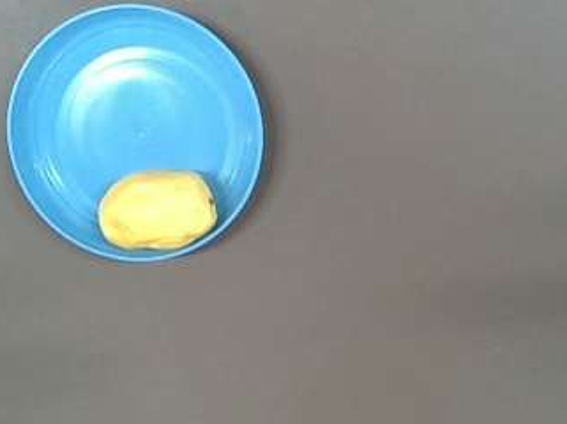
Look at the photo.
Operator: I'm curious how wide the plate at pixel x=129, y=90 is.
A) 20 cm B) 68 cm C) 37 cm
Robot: A
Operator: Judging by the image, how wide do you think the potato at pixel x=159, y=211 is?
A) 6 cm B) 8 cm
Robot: A
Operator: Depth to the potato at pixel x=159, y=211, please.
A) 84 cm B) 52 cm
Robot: B
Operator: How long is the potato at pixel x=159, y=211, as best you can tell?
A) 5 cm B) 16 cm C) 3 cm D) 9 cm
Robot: D
